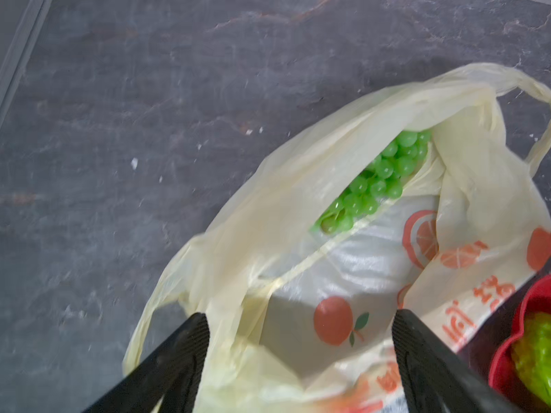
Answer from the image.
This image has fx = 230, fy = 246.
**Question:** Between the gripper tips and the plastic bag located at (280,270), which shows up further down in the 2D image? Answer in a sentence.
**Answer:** The gripper tips are further down in the 2D image.

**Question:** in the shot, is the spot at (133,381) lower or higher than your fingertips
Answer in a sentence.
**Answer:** In the shot, the spot at (133,381) appears lower than the fingertips.

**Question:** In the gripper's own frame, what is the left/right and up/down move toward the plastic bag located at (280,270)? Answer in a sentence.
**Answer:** Shift 0.8 inches to the left and 3.6 inches down.

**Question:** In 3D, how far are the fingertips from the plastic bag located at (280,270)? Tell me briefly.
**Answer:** Close to 6.3 inches.

